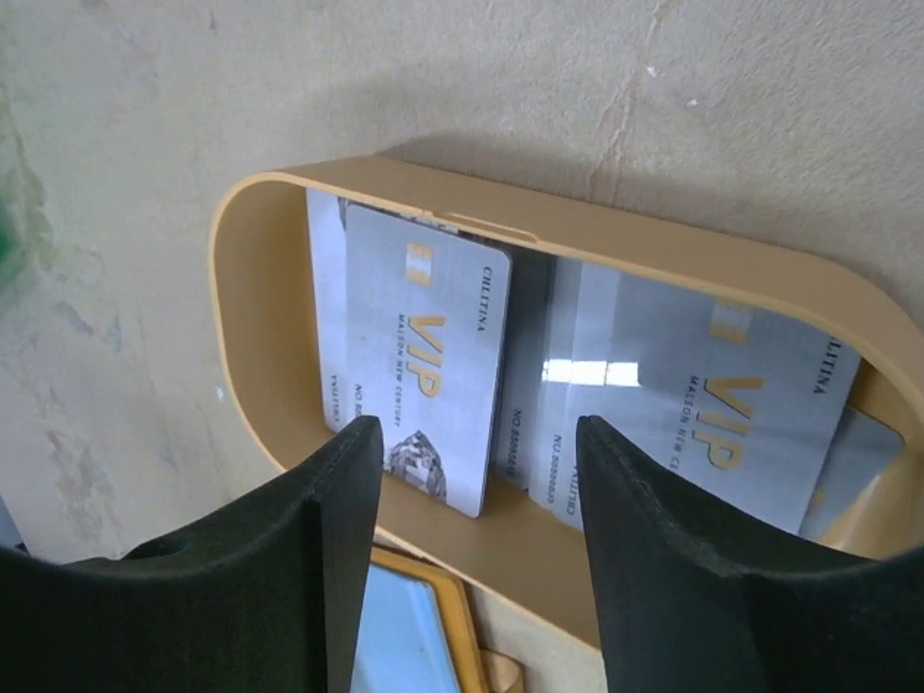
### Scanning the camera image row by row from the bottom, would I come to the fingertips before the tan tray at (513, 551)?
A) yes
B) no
B

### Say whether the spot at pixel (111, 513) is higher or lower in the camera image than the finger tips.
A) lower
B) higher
A

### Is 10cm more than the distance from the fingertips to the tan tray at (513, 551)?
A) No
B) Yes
B

